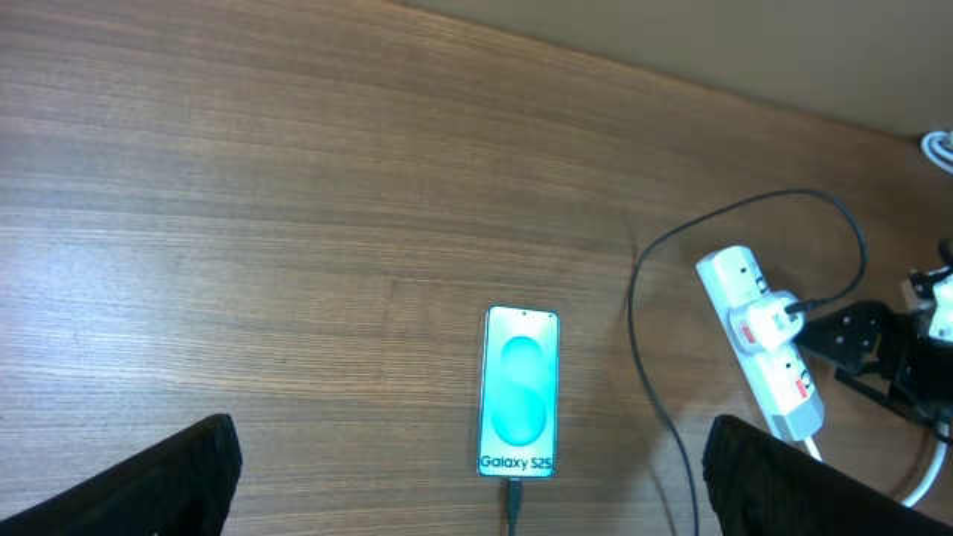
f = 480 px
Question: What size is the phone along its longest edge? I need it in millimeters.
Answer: 144 mm

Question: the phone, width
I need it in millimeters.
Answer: 70 mm

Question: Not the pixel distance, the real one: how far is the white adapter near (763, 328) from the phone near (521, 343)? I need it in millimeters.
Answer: 236 mm

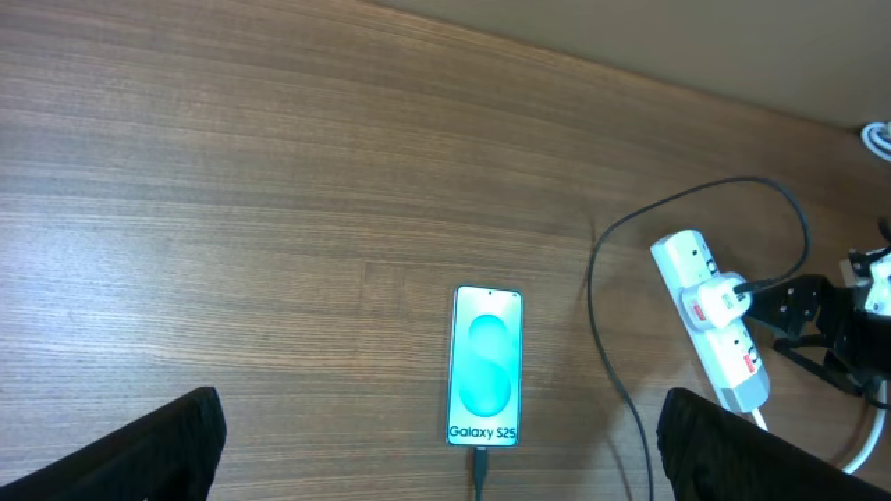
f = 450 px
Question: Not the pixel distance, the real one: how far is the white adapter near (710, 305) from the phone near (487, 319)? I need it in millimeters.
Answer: 233 mm

